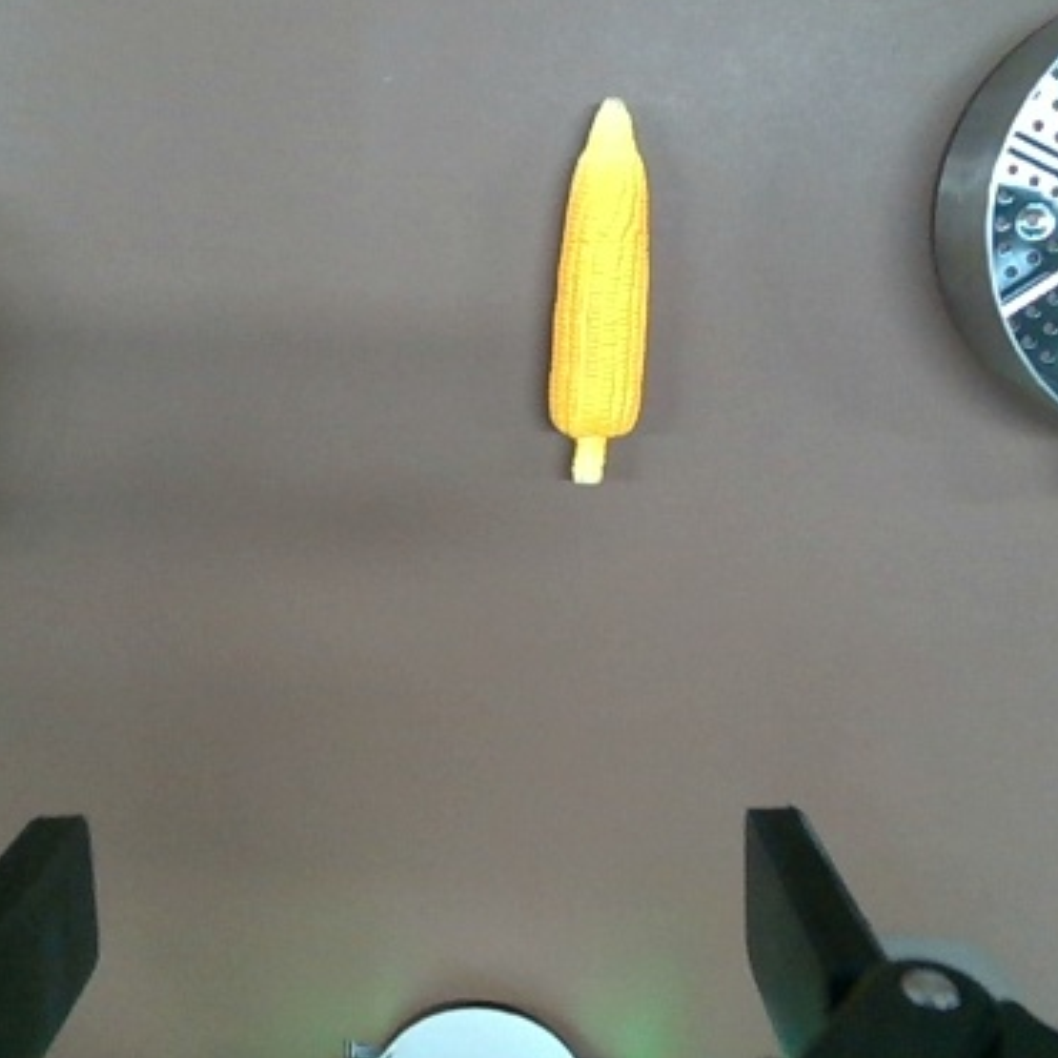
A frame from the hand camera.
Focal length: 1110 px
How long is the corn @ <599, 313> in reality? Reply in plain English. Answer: I'd guess 207 mm.
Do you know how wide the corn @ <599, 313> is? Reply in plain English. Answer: 47 mm wide.
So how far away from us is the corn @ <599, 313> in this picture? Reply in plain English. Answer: The corn @ <599, 313> sits about 579 mm away.
